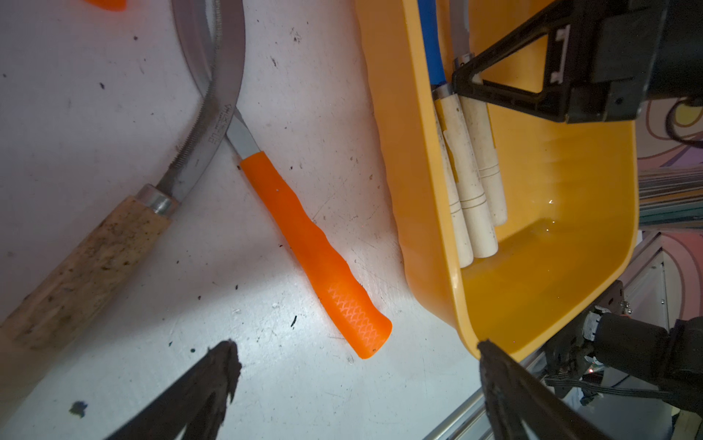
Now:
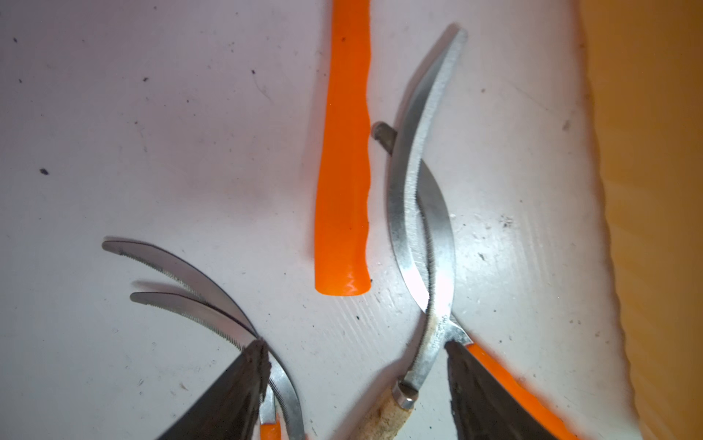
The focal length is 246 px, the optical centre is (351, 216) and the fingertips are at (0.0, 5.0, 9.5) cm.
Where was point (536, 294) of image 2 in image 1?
[322, 121]
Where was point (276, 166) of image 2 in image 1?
out of view
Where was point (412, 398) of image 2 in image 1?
[170, 205]
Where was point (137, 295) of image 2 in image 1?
out of view
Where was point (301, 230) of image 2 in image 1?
out of view
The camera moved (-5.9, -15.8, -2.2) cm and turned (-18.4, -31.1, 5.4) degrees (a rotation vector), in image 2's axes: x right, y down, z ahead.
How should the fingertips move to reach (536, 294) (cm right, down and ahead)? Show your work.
Same point in image 1: (322, 121)
Lens distortion: small
Corrected for the turn = (322, 121) rotated by (18.4, 31.1, -5.4) degrees = (456, -6)
Shift in y = -6 − 294 = -300 px
Pixels from centre = -6 − 216 = -222 px
Depth = (focal length × move down − pixels from centre × move ahead) ÷ shift = (246 × (-15.8) − (-222) × (-2.2)) ÷ (-300) = (-3886.8 − 488.4) ÷ (-300) = -4375.2 ÷ (-300) = 14.6 cm
Right of the camera ≈ 11.0 cm
Down from the camera ≈ 4.4 cm
From the fingertips = (right, down, depth) − fingertips = (11.0, 4.4, 14.6) − (0.0, 5.0, 9.5) = (11.0, -0.6, 5.1) cm
If I closed now, would that point be between the fingertips? no
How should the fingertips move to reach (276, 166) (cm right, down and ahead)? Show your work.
Same point in image 1: out of view, so can't triangulate
Estimated depth ≈ 13.7 cm
Right of the camera ≈ -4.2 cm
Down from the camera ≈ -2.6 cm
From the fingertips = (right, down, depth) − fingertips = (-4.2, -2.6, 13.7) − (0.0, 5.0, 9.5) = (-4.2, -7.6, 4.2) cm
If I closed now, would that point be between the fingertips? no
